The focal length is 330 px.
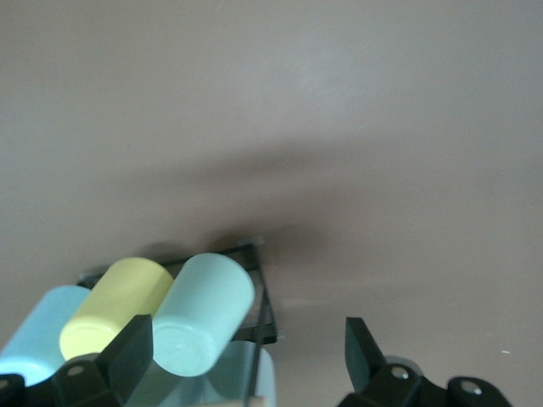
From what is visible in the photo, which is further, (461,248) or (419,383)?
(461,248)

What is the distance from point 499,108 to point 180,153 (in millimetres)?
345

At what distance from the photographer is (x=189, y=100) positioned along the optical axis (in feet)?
1.151

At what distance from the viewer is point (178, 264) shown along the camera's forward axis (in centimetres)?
40.0

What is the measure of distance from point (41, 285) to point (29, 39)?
288 millimetres

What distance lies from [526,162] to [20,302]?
0.631 meters

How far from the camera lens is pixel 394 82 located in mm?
340

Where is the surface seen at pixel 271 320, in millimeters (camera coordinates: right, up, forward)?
(-3, -144, 409)

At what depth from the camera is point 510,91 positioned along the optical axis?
338 mm

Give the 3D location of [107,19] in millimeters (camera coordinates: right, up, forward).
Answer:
(-171, 191, 333)

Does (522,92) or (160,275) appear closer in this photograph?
(160,275)

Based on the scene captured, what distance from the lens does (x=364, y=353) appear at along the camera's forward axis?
11.7 centimetres

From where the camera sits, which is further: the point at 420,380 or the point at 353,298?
the point at 353,298

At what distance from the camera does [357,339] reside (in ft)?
0.412

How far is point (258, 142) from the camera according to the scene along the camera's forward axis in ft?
1.180

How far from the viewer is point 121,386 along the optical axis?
0.393ft

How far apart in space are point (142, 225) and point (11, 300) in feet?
0.692

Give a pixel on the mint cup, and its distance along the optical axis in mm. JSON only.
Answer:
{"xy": [202, 315], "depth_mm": 252}
